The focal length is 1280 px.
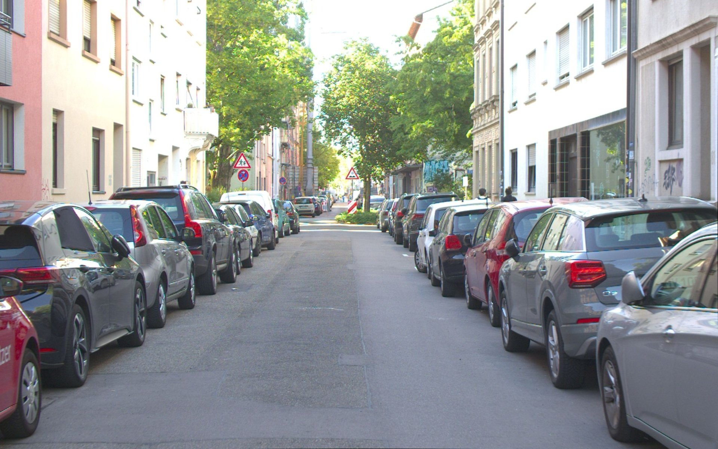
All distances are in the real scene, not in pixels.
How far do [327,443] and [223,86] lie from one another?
5567cm

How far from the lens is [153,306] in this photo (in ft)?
44.7

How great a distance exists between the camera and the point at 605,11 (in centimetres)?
2862

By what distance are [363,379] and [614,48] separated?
59.4ft

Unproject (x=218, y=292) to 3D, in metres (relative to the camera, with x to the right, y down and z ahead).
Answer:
(-2.23, 1.16, 20.64)

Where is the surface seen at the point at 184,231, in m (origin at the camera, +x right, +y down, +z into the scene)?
(-2.33, 0.16, 17.33)

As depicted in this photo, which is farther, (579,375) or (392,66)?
(392,66)

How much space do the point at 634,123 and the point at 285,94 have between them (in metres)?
40.5

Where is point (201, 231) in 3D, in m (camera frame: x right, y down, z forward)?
(-2.09, 0.16, 17.27)

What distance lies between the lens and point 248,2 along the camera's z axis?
63.0m

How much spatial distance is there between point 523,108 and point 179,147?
41.2 feet

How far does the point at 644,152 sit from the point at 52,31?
40.7ft

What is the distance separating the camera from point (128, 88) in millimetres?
35893

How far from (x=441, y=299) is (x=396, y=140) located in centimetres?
5320

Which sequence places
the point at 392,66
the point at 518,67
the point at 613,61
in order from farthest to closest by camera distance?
the point at 392,66, the point at 518,67, the point at 613,61

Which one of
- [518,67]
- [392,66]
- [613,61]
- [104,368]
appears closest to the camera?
[104,368]

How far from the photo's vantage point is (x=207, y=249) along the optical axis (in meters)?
19.7

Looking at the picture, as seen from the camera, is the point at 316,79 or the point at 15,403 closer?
the point at 15,403

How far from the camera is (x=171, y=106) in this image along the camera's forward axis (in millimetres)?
44302

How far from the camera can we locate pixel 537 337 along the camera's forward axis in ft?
38.6

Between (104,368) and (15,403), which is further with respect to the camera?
(104,368)

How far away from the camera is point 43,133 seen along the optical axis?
2627 cm

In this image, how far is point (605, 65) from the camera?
92.5 feet
